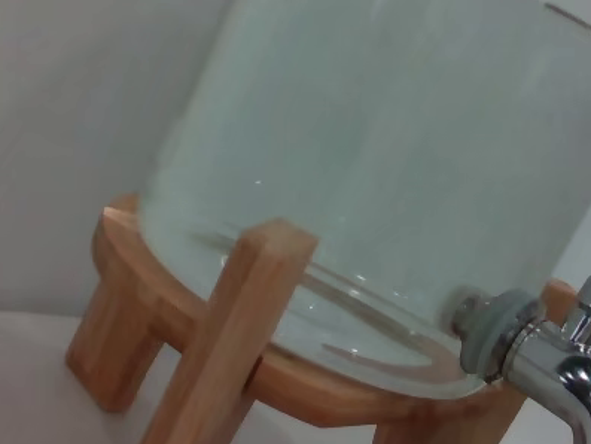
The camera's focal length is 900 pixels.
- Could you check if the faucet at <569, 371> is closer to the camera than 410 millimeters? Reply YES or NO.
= YES
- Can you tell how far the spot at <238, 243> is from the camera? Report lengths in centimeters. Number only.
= 23.9
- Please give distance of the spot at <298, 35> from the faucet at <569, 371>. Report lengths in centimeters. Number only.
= 13.0
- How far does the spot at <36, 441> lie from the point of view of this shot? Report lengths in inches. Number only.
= 14.1
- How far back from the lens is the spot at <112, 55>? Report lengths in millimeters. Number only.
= 408
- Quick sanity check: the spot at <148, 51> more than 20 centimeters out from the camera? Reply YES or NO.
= YES
